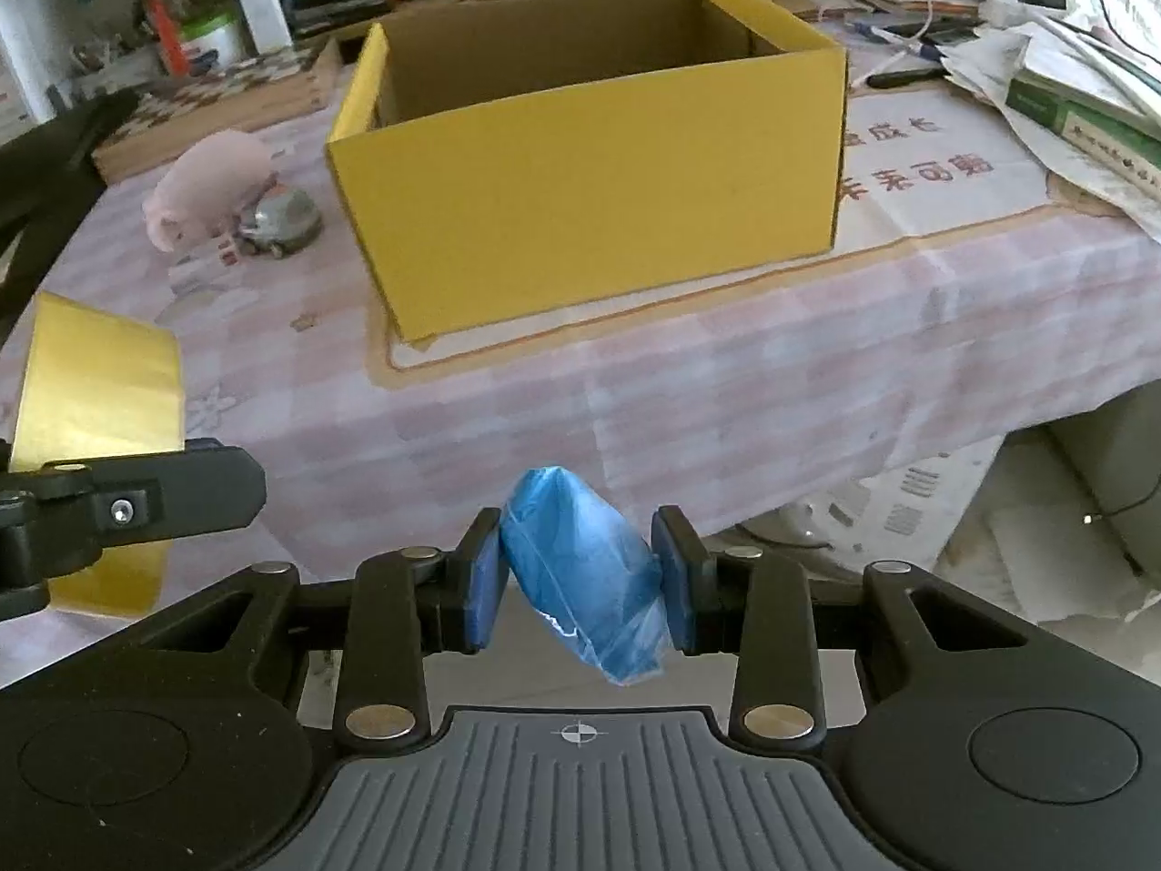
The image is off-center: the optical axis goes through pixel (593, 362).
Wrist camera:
Question: Where would the tape roll be in the camera's coordinate system (x right, y down, z forward)? Give x, y, z in cm.
Answer: (-10.7, 0.6, 12.2)

Question: What translation vector, in cm, points from the camera to the grey toy car? Axes: x right, y down, z forward.
Answer: (-19.9, -9.0, 41.1)

Question: Estimate where the pink pig toy is relative to the camera in 3D, returning x, y, z in cm with axes x right, y down, z forward.
Answer: (-26.9, -12.4, 42.3)

